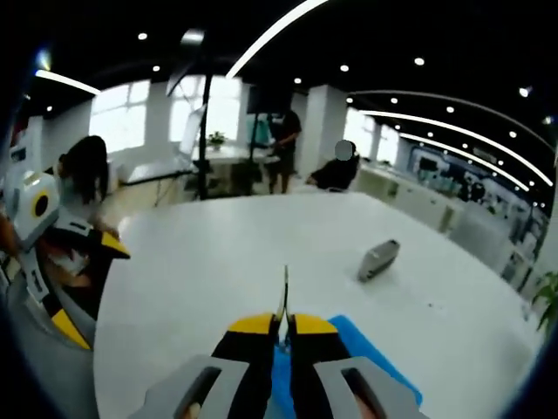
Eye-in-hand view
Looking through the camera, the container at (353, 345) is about 178 mm away.
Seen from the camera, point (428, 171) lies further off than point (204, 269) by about 3302 mm.
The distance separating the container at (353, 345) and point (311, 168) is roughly 3774 mm.
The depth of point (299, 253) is 415 mm.
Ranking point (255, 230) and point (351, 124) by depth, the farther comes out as point (351, 124).
